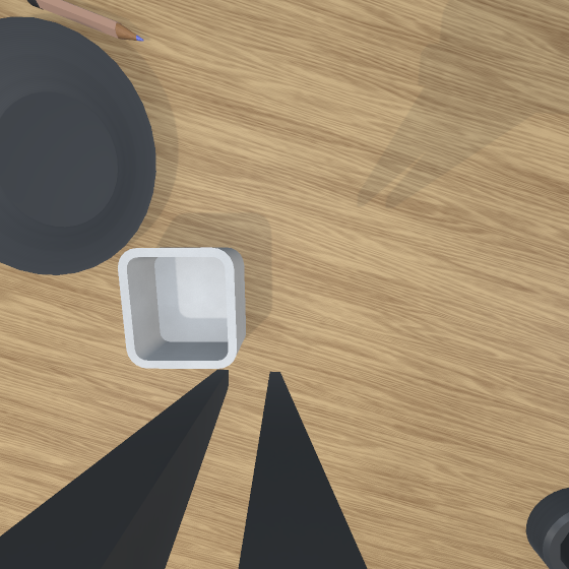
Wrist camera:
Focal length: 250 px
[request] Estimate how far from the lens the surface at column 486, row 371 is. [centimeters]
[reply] 23.0
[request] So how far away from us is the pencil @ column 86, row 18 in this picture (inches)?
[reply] 7.3
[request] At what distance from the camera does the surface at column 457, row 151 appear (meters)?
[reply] 0.203
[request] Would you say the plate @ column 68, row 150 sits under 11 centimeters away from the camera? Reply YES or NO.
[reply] NO
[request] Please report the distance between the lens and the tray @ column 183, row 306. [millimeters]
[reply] 223
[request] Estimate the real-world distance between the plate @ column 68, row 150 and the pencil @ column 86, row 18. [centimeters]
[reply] 9.4
